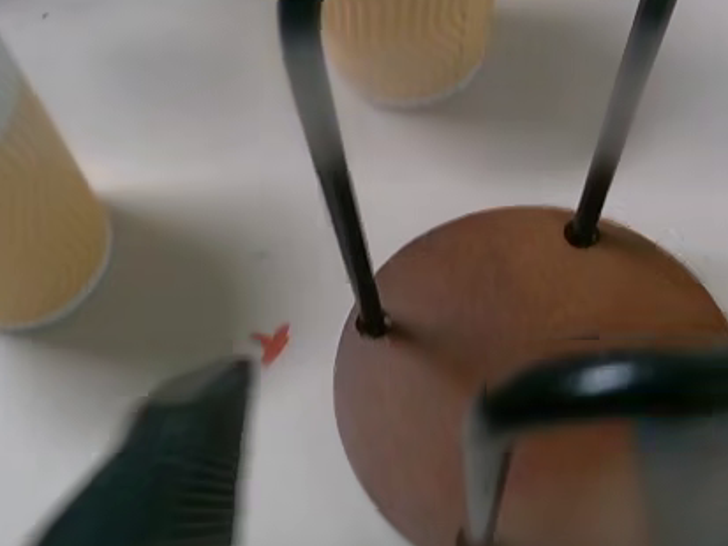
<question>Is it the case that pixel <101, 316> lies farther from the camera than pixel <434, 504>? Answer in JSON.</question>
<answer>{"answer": true}</answer>
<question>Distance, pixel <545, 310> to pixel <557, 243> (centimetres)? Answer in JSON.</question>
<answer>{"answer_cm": 2.2}</answer>
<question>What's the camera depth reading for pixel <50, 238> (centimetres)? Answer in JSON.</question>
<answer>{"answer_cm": 19.2}</answer>
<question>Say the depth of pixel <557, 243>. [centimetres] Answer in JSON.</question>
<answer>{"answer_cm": 20.1}</answer>
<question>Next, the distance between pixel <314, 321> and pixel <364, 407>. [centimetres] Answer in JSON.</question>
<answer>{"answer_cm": 3.3}</answer>
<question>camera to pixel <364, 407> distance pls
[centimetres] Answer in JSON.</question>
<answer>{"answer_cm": 18.3}</answer>
